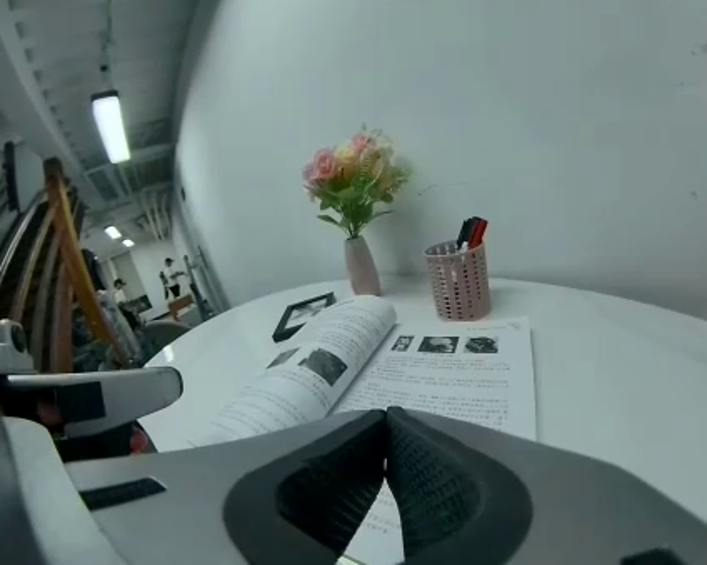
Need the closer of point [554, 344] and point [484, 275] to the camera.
point [554, 344]
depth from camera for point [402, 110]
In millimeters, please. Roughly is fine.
427 mm
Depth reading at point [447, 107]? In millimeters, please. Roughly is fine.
363 mm
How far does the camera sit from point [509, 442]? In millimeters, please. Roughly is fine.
61 mm
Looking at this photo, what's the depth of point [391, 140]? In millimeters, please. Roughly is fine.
475 mm
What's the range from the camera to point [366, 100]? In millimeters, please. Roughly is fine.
476 mm
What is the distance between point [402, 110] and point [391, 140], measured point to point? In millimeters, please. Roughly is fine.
65 mm
